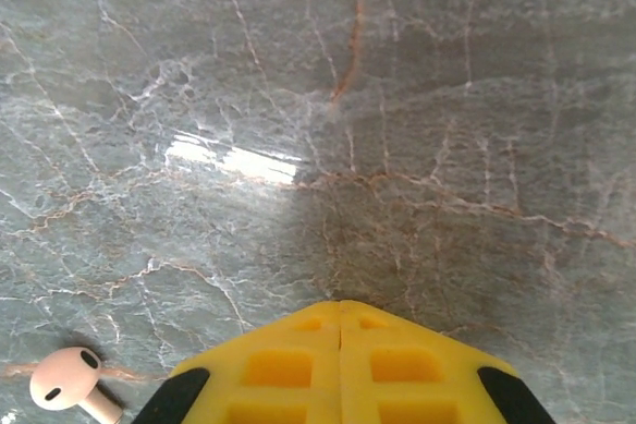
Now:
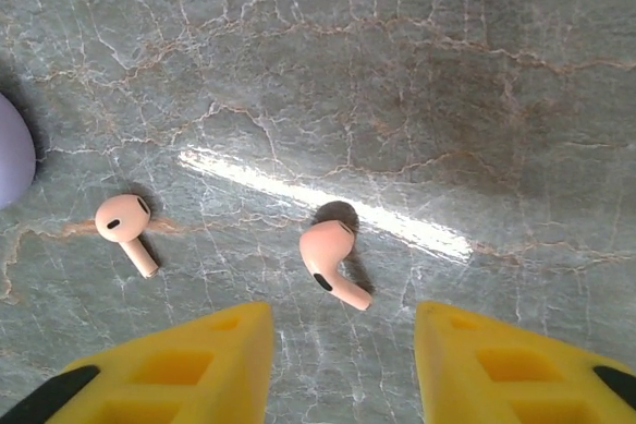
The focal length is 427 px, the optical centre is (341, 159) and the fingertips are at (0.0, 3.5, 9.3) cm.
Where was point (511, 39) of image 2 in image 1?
[555, 204]
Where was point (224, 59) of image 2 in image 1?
[155, 213]
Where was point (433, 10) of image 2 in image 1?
[439, 165]
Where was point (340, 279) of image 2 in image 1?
out of view
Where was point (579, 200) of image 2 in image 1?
out of view
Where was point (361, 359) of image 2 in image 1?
out of view
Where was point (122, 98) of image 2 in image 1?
[36, 248]
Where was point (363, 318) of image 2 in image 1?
out of view
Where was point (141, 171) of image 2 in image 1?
[80, 322]
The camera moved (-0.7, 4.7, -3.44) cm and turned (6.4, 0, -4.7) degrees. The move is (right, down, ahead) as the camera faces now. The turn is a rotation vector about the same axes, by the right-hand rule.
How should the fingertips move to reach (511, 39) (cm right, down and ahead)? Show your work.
In image 1: (555, 204)
Lens distortion: small
With the camera's turn undone = (555, 204) rotated by (-6.4, 0, 4.7) degrees = (553, 271)
Parallax in y = 271 - 39 = 232 px
Pixels from centre = 271 - 159 = 112 px
Depth = (focal length * move down - pixels from centre * move ahead) / parallax = (427 * 4.7 - 112 * (-3.44)) / 232 = (2006.9 - (-385.28)) / 232 = 2392.18 / 232 = 10.3 cm
Right of the camera = (x - centre x) * depth / focal length = (511 - 341) * 10.3 / 427 = 4.1 cm
Down from the camera = (y - centre y) * depth / focal length = (39 - 159) * 10.3 / 427 = -2.9 cm
From the fingertips = (right, down, depth) - fingertips = (4.1, -2.9, 10.3) - (0.0, 3.5, 9.3) = (4.1, -6.4, 1.0) cm
If I closed now, would that point be between the fingertips? no
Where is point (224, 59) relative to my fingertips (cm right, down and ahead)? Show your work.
In image 1: (155, 213)
Lens distortion: small
With the camera's turn undone = (155, 213) rotated by (-6.4, 0, 4.7) degrees = (146, 246)
Parallax in y = 246 - 59 = 187 px
Pixels from centre = 246 - 159 = 87 px
Depth = (focal length * move down - pixels from centre * move ahead) / parallax = (427 * 4.7 - 87 * (-3.44)) / 187 = (2006.9 - (-299.28)) / 187 = 2306.18 / 187 = 12.3 cm
Right of the camera = (x - centre x) * depth / focal length = (224 - 341) * 12.3 / 427 = -3.4 cm
Down from the camera = (y - centre y) * depth / focal length = (59 - 159) * 12.3 / 427 = -2.9 cm
From the fingertips = (right, down, depth) - fingertips = (-3.4, -2.9, 12.3) - (0.0, 3.5, 9.3) = (-3.4, -6.4, 3.0) cm
If I closed now, would that point be between the fingertips? no
